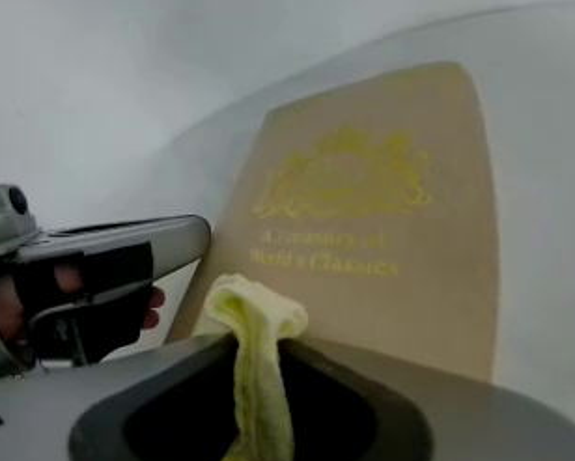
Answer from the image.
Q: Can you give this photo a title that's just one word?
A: Classics
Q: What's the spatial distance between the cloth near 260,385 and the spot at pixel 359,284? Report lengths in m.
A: Around 0.054 m
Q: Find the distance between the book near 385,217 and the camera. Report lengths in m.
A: Around 0.121 m
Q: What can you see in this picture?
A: I see a brown book with a gold emblem and gold lettering lying on a pale surface, with a yellow cloth in front of it and a hand holding a grey and black device at the left.
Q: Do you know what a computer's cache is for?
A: A cache keeps frequently used data close at hand so the computer can get to it faster.
